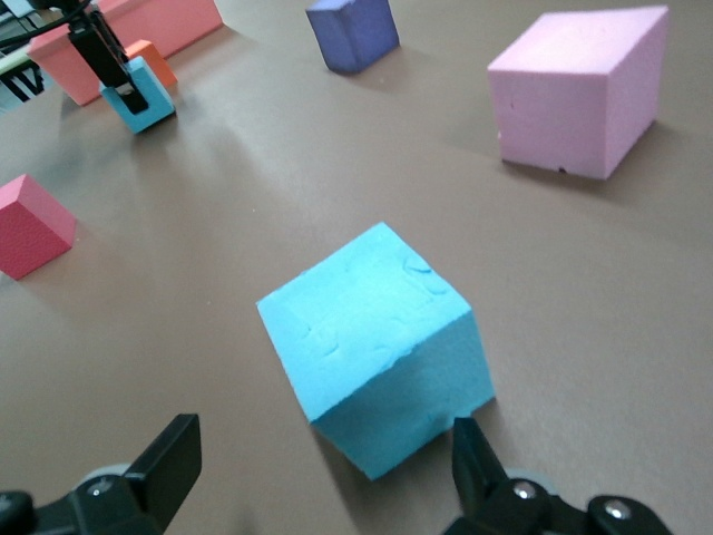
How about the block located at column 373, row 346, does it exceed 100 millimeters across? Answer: No.
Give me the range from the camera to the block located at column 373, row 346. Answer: 139 millimeters.
